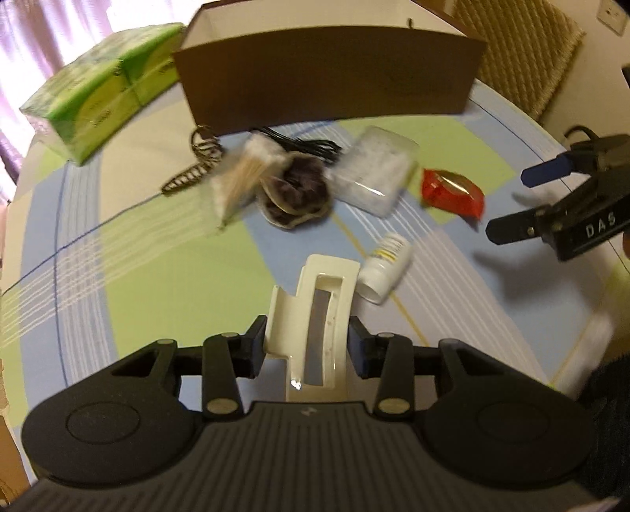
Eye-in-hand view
Distance from camera to the spring located at <209, 150> minus distance to the desk located at <165, 284>: what is it? Measure in inches. Digits only.

2.1

Depth of the spot at pixel <472, 97> from the viewer? Measure in inches. Digits only.

13.7

From where this photo was taken, how far away is the green tissue pack located at <98, 94>? Measure in inches. Digits only.

10.7

how far away is the desk located at <165, 284> from the spring located at <209, 150>
Measure in inches. Digits only.

5.6

